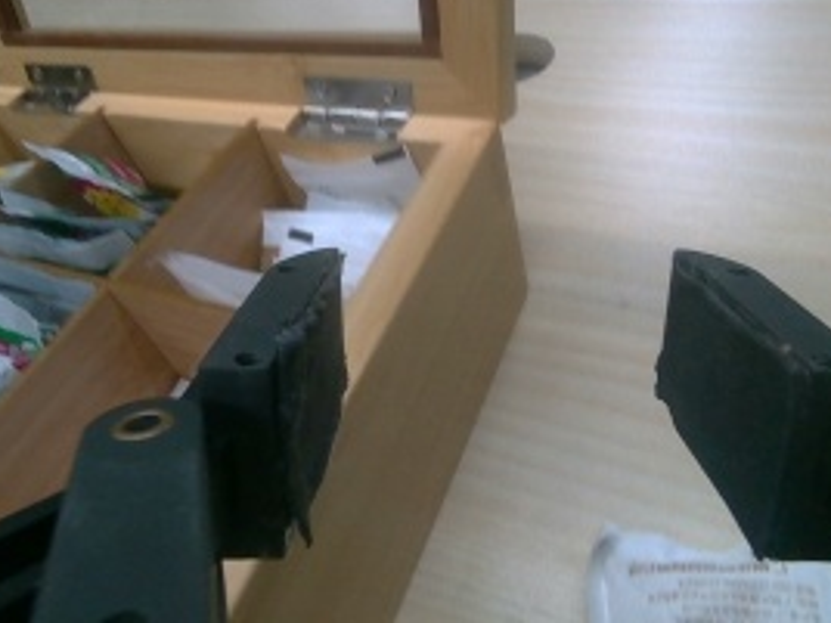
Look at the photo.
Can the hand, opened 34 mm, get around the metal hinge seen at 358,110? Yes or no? yes
